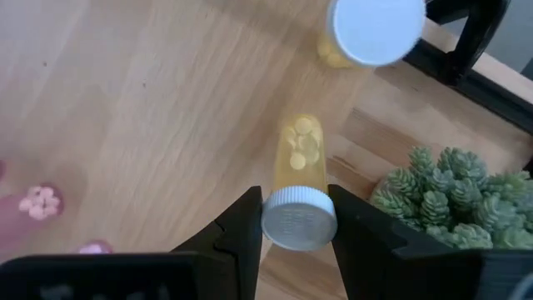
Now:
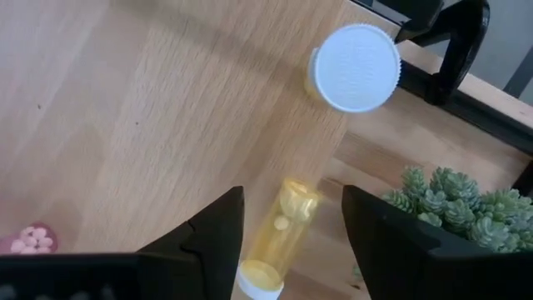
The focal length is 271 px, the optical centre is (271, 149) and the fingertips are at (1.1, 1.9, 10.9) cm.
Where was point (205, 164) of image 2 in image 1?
[212, 129]
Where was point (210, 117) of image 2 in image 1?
[219, 80]
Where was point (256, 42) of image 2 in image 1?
[268, 3]
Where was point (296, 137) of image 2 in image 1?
[306, 104]
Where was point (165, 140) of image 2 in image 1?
[172, 103]
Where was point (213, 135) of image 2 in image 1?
[221, 99]
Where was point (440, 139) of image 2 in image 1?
[450, 121]
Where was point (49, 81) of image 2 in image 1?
[55, 38]
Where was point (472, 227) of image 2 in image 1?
[478, 207]
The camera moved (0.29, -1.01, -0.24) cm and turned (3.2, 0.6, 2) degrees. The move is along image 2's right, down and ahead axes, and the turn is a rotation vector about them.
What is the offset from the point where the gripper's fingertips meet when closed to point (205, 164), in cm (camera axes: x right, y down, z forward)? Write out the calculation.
Match in image 1: (212, 129)
Lens distortion: small
Without the rotation = (212, 129) rotated by (-3.2, -0.6, -2) degrees = (209, 146)
Shift in y = 146 - 164 = -18 px
Pixels from centre = 146 - 149 = -3 px
Depth = (focal length · move down - pixels from centre · move ahead) / shift = (271 · (-1.01) - (-3) · (-0.24)) / (-18) = (-273.71 - 0.72) / (-18) = -274.43 / (-18) = 15.2 cm
Right of the camera = (x - centre x) · depth / focal length = (205 - 271) · 15.2 / 271 = -3.7 cm
Down from the camera = (y - centre y) · depth / focal length = (164 - 149) · 15.2 / 271 = 0.8 cm
Offset = (right, down, depth) - fingertips = (-3.7, 0.8, 15.2) - (1.1, 1.9, 10.9) = (-4.8, -1.1, 4.3) cm
Between the fingers? no
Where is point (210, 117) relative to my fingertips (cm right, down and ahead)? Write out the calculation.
Match in image 1: (219, 80)
Lens distortion: small
Without the rotation = (219, 80) rotated by (-3.2, -0.6, -2) degrees = (215, 98)
Shift in y = 98 - 117 = -19 px
Pixels from centre = 98 - 149 = -51 px
Depth = (focal length · move down - pixels from centre · move ahead) / shift = (271 · (-1.01) - (-51) · (-0.24)) / (-19) = (-273.71 - 12.24) / (-19) = -285.95 / (-19) = 15.0 cm
Right of the camera = (x - centre x) · depth / focal length = (210 - 271) · 15.0 / 271 = -3.4 cm
Down from the camera = (y - centre y) · depth / focal length = (117 - 149) · 15.0 / 271 = -1.8 cm
Offset = (right, down, depth) - fingertips = (-3.4, -1.8, 15.0) - (1.1, 1.9, 10.9) = (-4.5, -3.7, 4.1) cm
Between the fingers? no
